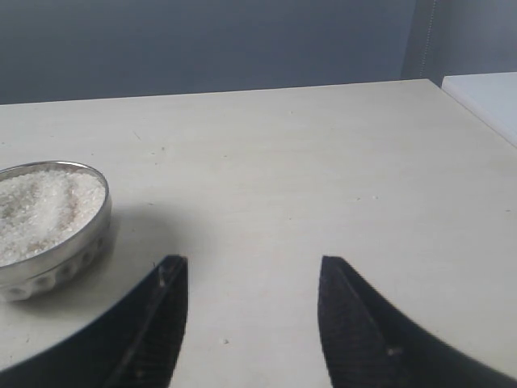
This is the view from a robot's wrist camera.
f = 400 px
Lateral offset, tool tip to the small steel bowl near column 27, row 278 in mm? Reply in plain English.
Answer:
To line the gripper up with the small steel bowl near column 27, row 278, it needs to move 158 mm to the left.
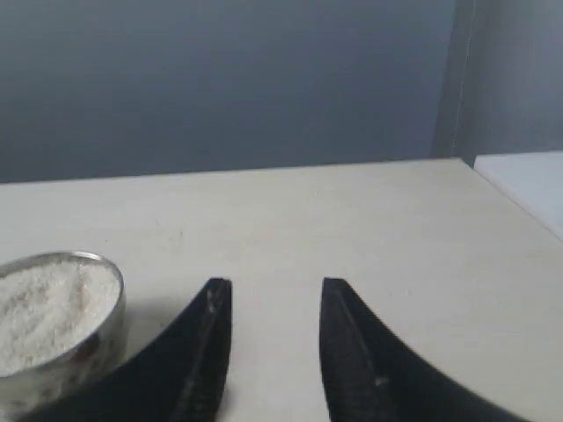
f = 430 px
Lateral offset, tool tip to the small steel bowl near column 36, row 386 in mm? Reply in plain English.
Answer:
To line the gripper up with the small steel bowl near column 36, row 386, it needs to move 156 mm to the left.
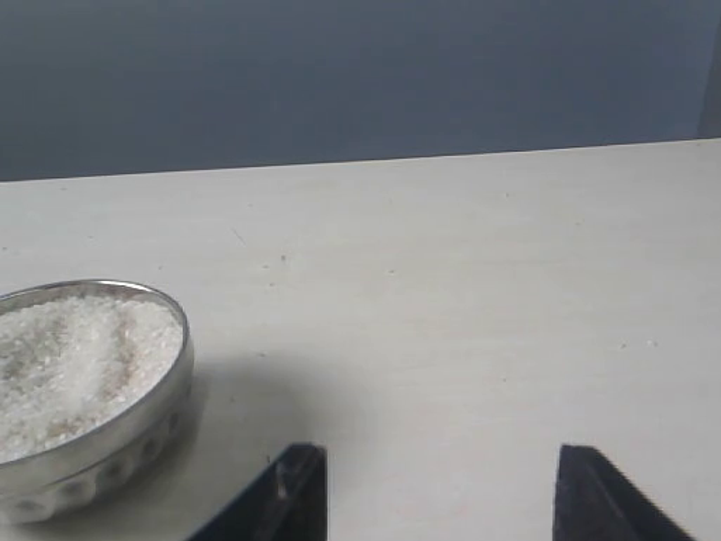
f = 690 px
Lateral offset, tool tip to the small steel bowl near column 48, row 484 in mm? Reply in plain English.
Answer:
To line the gripper up with the small steel bowl near column 48, row 484, it needs to move 158 mm to the left.
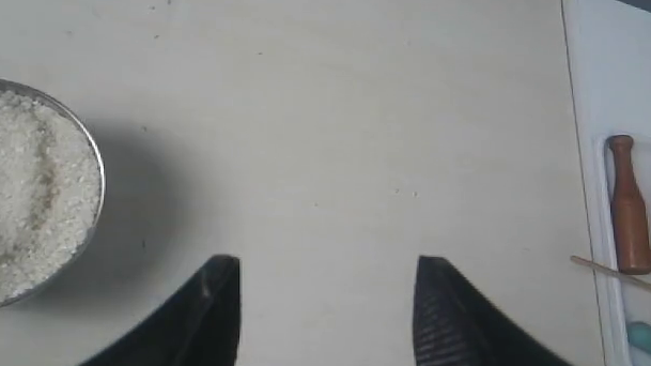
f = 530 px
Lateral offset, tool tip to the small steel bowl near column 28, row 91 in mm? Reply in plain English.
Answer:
To line the gripper up with the small steel bowl near column 28, row 91, it needs to move 185 mm to the left.
